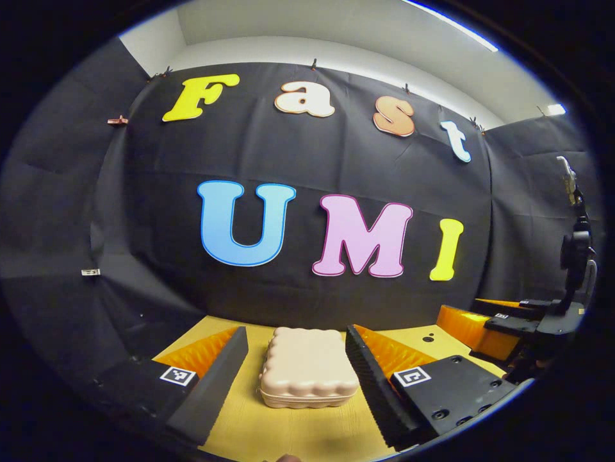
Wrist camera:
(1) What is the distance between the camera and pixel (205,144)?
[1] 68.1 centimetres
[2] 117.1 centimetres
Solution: [1] 68.1 centimetres
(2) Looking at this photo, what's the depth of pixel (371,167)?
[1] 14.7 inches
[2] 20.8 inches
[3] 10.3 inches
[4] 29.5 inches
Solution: [4] 29.5 inches
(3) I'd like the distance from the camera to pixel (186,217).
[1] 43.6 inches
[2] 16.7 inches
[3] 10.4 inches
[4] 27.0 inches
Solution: [4] 27.0 inches
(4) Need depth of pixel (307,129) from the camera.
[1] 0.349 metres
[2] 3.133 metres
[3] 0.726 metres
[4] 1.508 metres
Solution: [3] 0.726 metres
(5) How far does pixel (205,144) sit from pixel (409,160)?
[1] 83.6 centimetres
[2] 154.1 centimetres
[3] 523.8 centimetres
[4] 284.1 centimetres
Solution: [1] 83.6 centimetres
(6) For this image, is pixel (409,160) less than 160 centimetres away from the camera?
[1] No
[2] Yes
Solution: [2] Yes
